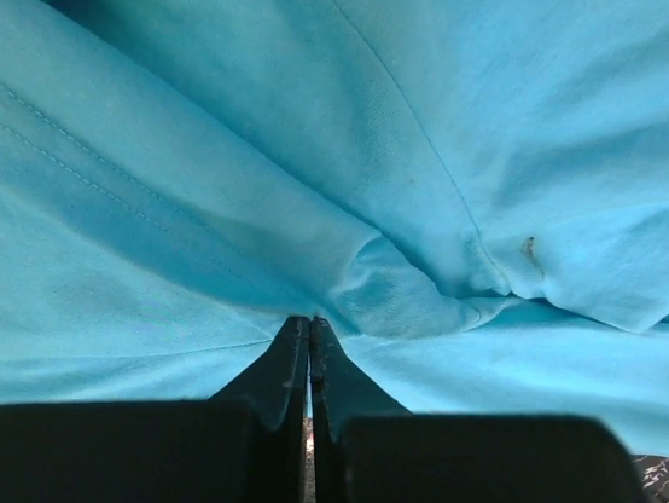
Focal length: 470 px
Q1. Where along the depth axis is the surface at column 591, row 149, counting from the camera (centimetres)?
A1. about 14.8 centimetres

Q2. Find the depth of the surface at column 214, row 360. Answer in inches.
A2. about 6.8 inches

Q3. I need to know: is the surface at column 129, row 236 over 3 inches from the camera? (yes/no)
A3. yes

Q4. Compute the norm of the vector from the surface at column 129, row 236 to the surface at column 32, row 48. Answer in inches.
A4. about 2.1 inches

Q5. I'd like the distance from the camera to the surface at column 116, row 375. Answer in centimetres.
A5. about 17.1 centimetres

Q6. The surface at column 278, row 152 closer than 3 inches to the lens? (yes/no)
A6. no

